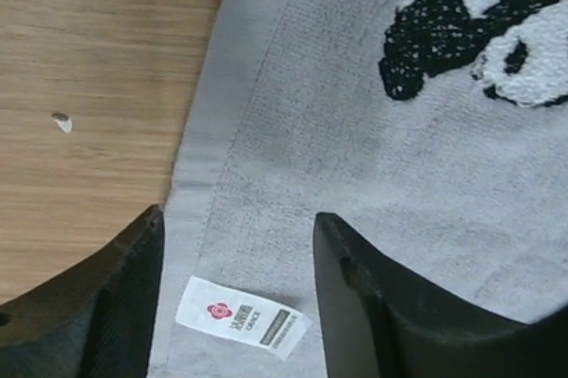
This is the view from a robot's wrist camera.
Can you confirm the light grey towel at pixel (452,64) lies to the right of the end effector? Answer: Yes
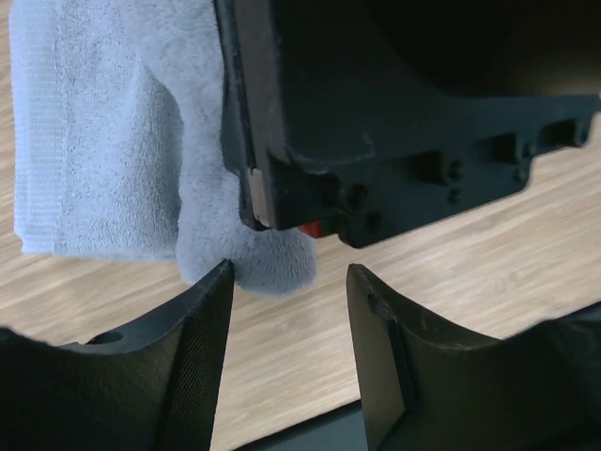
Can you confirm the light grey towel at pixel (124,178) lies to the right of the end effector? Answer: No
